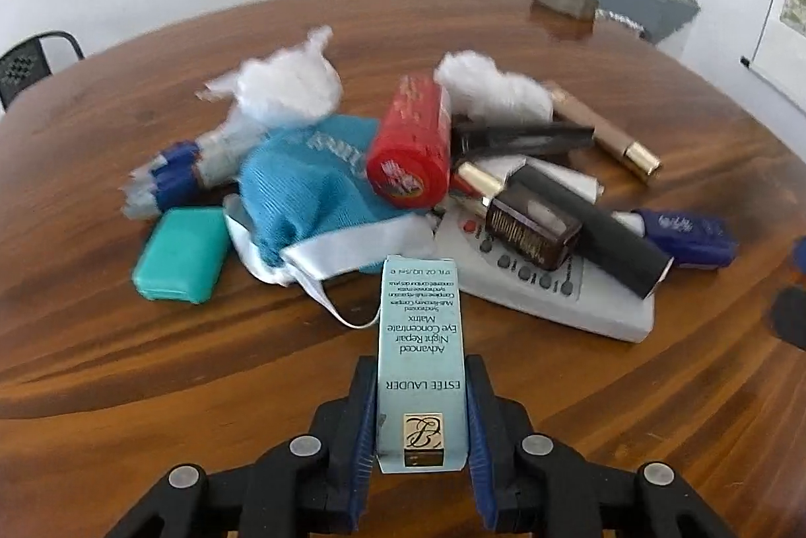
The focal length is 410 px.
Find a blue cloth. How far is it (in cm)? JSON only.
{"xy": [303, 182], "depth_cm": 14.0}
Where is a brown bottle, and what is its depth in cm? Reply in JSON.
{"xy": [519, 218], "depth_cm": 15.6}
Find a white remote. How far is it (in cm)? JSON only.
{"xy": [581, 295], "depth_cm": 15.6}
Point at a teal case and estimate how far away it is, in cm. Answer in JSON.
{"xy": [185, 250], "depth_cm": 16.6}
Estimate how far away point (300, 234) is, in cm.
13.5
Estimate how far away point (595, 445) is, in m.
0.131
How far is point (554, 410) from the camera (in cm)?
14.0
